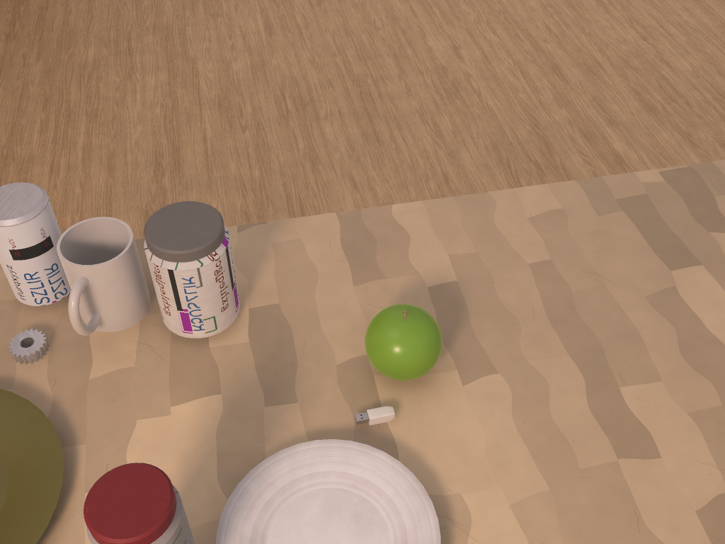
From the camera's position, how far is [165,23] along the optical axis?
2981 mm

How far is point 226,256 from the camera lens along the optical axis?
756mm

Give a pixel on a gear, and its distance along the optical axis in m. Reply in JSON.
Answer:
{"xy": [31, 351], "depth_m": 0.776}

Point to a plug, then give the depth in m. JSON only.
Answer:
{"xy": [375, 416], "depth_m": 0.725}

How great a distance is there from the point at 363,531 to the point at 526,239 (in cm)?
41.2

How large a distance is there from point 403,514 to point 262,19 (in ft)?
8.73

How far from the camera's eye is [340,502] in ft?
2.20

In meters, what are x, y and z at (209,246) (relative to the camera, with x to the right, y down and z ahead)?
(-0.142, -0.024, 0.727)

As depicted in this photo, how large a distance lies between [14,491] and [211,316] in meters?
0.23

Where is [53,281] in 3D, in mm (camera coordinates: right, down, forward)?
(-322, 10, 816)

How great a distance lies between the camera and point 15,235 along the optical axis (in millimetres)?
759

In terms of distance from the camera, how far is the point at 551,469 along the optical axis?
700 mm

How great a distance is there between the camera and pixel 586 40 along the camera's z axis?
2907 millimetres

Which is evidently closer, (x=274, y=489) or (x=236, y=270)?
(x=274, y=489)

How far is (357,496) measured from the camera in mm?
675

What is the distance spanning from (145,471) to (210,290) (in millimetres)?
254

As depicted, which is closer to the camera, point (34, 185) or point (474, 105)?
point (34, 185)

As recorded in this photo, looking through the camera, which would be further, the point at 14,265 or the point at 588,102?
the point at 588,102

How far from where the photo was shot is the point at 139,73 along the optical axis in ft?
8.95
